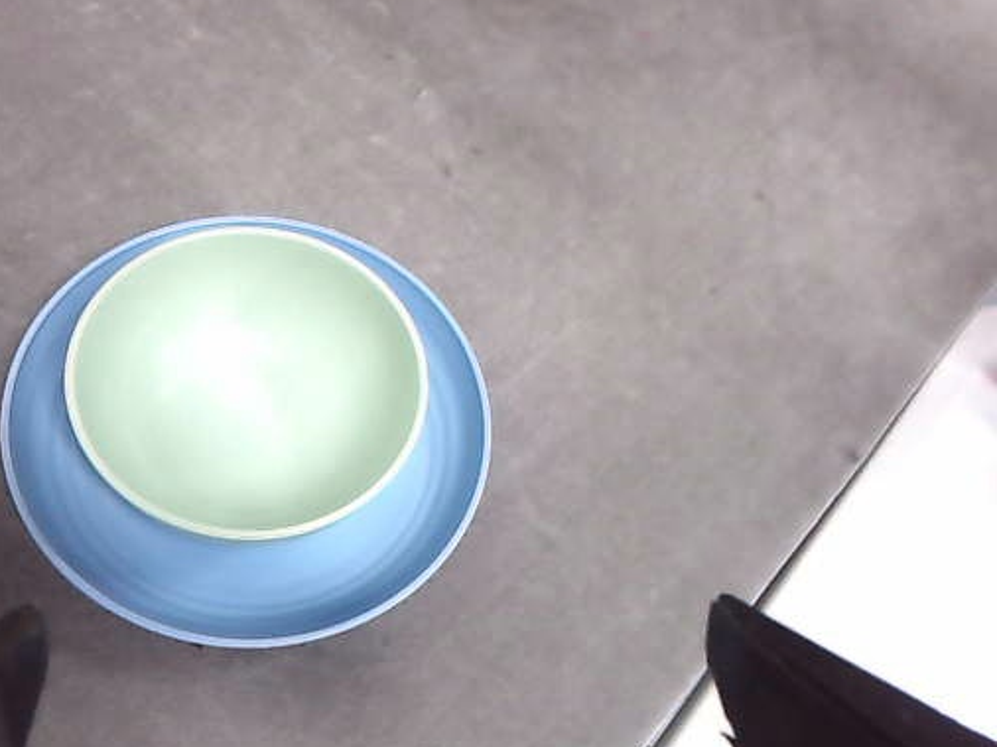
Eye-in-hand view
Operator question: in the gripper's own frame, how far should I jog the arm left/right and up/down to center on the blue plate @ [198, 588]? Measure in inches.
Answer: 2.9 in to the left, then 4.6 in down.
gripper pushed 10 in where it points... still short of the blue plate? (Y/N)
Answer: N.
